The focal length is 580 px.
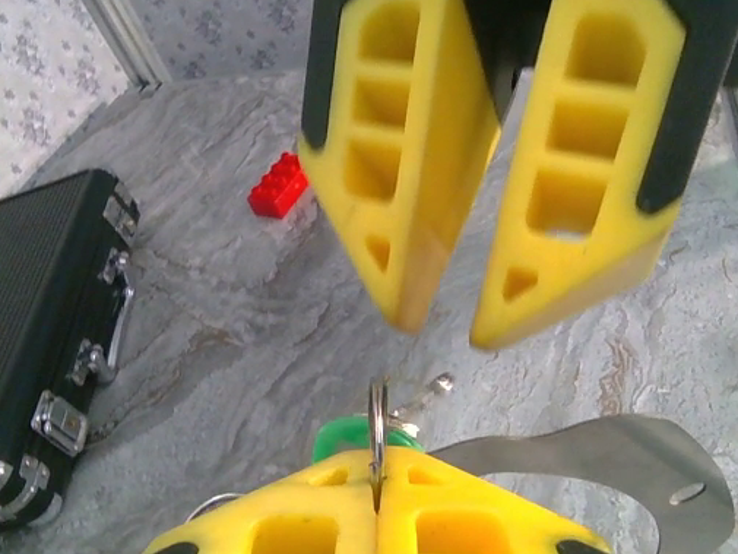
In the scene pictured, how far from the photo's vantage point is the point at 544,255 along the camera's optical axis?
0.091m

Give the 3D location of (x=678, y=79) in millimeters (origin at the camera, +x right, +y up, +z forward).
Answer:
(44, 28, 81)

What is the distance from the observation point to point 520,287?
0.315 feet

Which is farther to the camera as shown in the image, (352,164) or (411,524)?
(352,164)

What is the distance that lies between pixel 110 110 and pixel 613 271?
79.3 centimetres

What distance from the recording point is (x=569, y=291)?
9.1 centimetres

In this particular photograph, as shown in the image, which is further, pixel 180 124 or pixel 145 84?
pixel 145 84

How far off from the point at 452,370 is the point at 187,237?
0.283 meters

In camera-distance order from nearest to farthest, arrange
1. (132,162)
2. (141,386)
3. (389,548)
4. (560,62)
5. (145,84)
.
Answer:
(389,548), (560,62), (141,386), (132,162), (145,84)

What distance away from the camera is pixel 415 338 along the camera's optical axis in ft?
1.208

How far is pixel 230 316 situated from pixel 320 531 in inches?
14.52

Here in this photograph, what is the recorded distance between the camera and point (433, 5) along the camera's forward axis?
9.5 centimetres

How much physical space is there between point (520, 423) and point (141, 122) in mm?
597

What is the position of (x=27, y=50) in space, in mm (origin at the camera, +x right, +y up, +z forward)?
(-416, 275, 683)

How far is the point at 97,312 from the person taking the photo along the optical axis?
42.2cm

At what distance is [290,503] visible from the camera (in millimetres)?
73

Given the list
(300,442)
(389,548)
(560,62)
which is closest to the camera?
(389,548)

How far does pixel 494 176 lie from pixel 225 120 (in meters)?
0.336

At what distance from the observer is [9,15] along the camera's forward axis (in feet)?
2.176

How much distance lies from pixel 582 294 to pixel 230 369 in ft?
1.086

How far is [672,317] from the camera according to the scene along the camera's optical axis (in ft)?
1.078

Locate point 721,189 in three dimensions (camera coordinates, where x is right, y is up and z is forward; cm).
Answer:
(23.7, 5.9, 38.3)

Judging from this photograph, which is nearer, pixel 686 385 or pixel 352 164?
pixel 352 164
